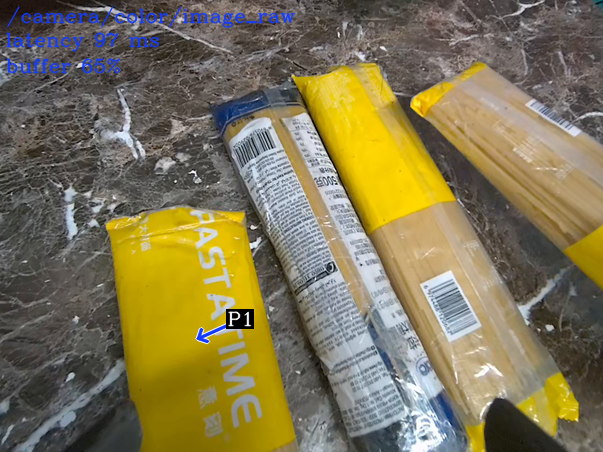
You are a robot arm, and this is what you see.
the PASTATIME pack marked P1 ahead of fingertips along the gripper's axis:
89 millimetres
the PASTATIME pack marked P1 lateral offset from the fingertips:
61 millimetres to the left
